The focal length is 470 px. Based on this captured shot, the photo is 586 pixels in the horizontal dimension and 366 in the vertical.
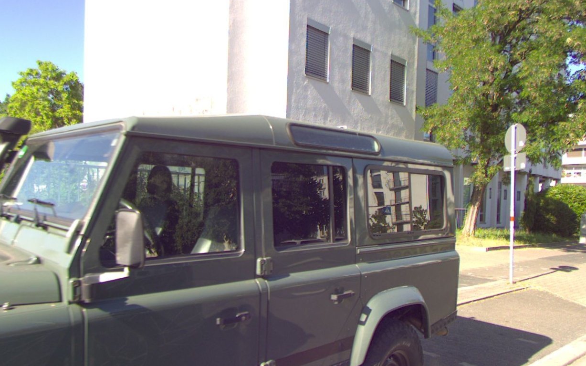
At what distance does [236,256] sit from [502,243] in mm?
16877

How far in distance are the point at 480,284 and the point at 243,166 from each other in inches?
336

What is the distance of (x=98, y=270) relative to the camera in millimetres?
3155

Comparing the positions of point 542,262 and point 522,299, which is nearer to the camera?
point 522,299

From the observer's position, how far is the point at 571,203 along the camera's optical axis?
3128cm

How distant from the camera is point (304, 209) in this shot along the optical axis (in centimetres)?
308

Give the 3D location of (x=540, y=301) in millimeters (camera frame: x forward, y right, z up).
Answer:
(8258, 4076, -1915)

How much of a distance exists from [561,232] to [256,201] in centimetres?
2698

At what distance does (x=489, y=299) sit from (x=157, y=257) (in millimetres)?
6865

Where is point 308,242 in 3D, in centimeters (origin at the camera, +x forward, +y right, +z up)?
(257, 8, -31)

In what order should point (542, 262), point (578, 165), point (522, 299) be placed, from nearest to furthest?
1. point (522, 299)
2. point (542, 262)
3. point (578, 165)

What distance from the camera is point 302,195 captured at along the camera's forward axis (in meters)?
3.23

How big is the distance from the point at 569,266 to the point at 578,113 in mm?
4767

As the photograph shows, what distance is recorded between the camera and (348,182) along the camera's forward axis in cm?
290

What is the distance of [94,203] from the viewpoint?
1.76 metres

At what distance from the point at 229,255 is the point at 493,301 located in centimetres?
618

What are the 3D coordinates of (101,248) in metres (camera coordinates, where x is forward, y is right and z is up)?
(3.16, -1.33, -0.44)

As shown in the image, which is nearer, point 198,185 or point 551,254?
point 198,185

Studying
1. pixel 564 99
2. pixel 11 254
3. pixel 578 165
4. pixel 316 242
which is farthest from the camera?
pixel 578 165

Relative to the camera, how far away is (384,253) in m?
3.12

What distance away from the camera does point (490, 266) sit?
489 inches

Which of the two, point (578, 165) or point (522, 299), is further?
point (578, 165)

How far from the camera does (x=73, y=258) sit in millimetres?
3075
